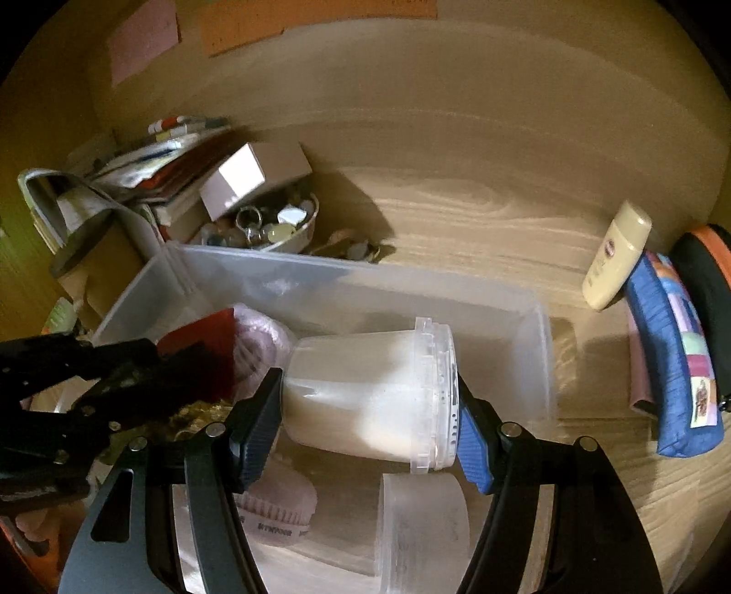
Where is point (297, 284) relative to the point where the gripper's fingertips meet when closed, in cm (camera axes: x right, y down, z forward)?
(-3.9, -4.9, 3.7)

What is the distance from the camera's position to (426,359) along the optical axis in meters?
0.100

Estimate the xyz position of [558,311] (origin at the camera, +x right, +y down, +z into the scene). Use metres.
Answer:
(0.168, 0.006, 0.198)

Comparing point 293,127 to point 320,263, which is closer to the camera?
point 320,263

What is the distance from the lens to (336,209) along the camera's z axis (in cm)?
25.9

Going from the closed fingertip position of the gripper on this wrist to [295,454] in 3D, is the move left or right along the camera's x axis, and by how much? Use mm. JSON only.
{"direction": "left", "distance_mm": 40}

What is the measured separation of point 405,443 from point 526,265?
22.3cm

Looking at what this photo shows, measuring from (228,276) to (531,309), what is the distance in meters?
0.186

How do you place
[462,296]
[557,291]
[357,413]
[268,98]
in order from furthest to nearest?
[557,291]
[268,98]
[462,296]
[357,413]

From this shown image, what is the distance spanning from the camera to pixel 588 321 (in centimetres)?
18.8

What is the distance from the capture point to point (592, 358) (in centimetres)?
16.6

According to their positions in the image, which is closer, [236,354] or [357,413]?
[357,413]

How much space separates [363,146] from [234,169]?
0.346 ft

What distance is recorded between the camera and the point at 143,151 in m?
0.168

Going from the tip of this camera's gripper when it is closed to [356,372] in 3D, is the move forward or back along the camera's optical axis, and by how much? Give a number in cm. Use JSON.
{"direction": "back", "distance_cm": 2.7}

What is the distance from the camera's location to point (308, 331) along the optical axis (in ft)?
0.666

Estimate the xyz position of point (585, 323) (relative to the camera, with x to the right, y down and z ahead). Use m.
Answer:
(0.194, 0.016, 0.187)

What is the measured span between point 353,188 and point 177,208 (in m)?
0.156

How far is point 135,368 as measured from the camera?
106 mm

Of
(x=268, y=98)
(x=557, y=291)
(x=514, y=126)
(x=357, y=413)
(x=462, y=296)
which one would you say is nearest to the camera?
(x=357, y=413)

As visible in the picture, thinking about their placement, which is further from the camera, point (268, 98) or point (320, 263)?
point (268, 98)

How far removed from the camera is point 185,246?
0.562 feet

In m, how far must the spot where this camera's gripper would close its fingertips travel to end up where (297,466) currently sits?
0.072

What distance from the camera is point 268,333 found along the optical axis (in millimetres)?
173

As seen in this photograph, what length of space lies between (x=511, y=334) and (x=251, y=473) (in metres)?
0.141

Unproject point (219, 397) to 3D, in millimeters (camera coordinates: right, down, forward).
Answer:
(-77, 51, 135)

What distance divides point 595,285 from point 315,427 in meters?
0.247
